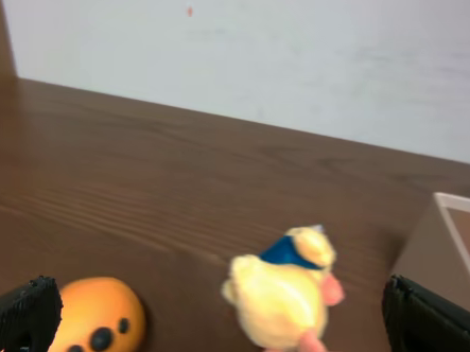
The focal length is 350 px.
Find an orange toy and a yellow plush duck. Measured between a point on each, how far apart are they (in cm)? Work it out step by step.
Orange toy: at (101, 331), depth: about 19.4 cm
Yellow plush duck: at (273, 284), depth: about 23.7 cm
Difference across the image: about 10.5 cm
Depth difference = 23.7 - 19.4 = 4.3 cm
Straight-line distance = sqrt(difference across the image^2 + depth difference^2) = sqrt(10.5^2 + 4.3^2) = 11.3 cm
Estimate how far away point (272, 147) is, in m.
0.538
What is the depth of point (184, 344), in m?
0.257
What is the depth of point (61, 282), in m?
0.290
